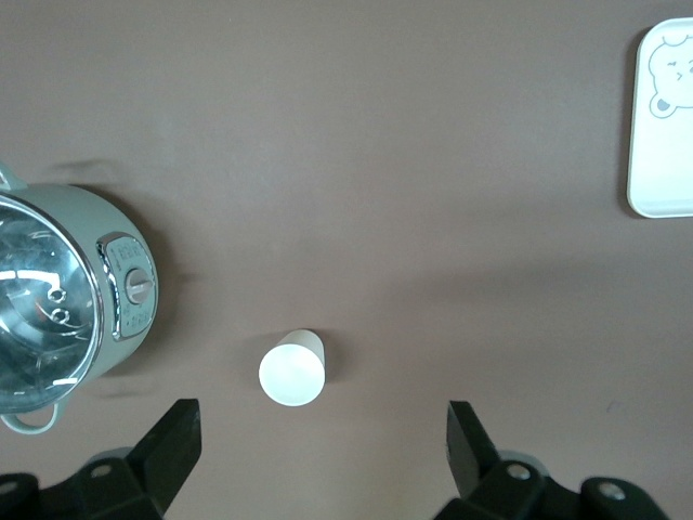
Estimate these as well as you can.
1. Estimate how far from the lens the surface at x=585, y=62 is.
49 centimetres
2. Compare the depth of the surface at x=257, y=163 and the surface at x=616, y=499; which is closer to the camera?
the surface at x=616, y=499
3. what is distance of the surface at x=127, y=308 to the camera
46 centimetres
4. Can you tell if the surface at x=43, y=247 is closer to the camera than the surface at x=142, y=479?
no
5. Tell me the distance from the camera to the surface at x=399, y=168.
52 centimetres
6. Between the surface at x=127, y=308 and the surface at x=257, y=163, what's the distance?
23 centimetres
